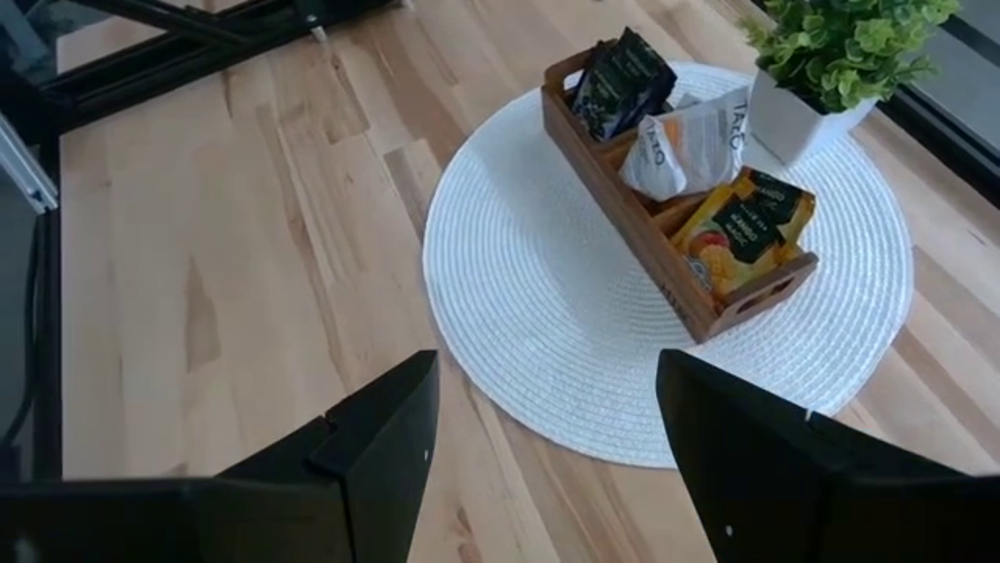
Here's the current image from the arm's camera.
Tell me the coordinates of the potted plant in the camera's frame of reference, where the axes are x right, y down, z forward, in centimeters.
20.8, -14.2, 32.4
I need the 3D location of the white sachet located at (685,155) in the camera's coordinate frame (x right, y down, z forward). What is it in centimeters?
12.7, -9.3, 37.2
